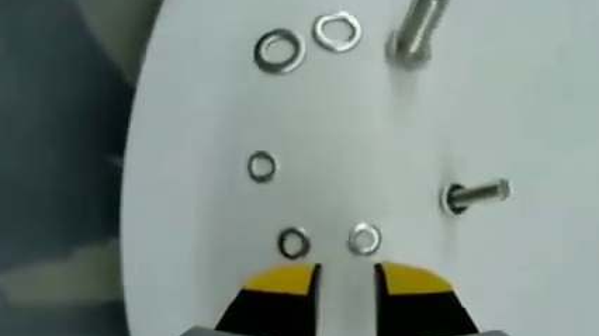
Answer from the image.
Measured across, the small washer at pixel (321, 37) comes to 1.4in.
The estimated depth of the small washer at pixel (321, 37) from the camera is 8.0in.
